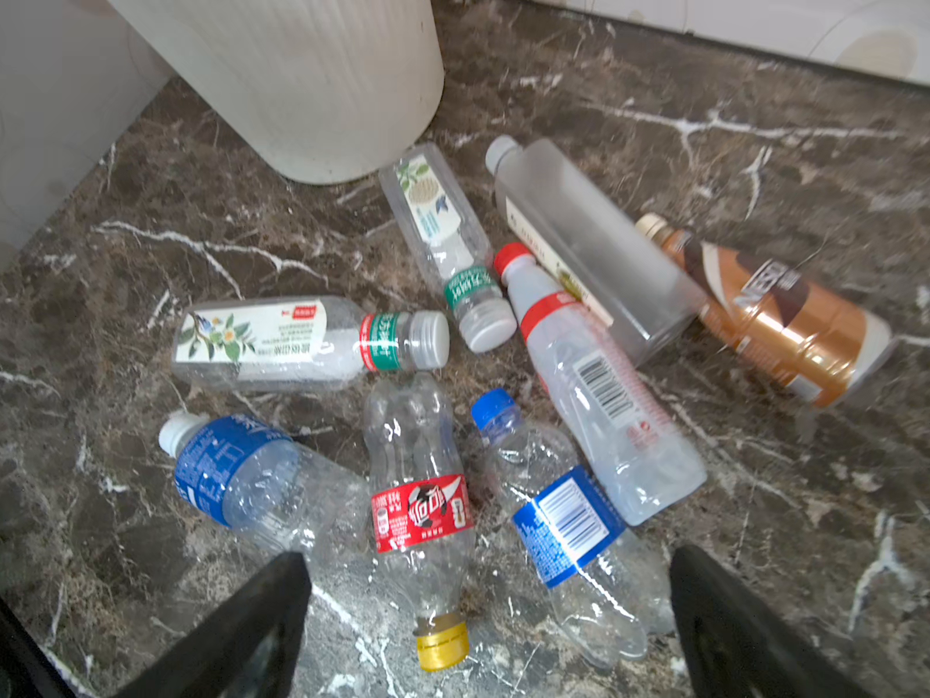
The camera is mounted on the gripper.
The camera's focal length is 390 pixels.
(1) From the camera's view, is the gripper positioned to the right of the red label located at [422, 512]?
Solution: yes
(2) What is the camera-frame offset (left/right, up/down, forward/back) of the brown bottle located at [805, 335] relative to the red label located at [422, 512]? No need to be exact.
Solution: right 221 millimetres, up 96 millimetres and back 2 millimetres
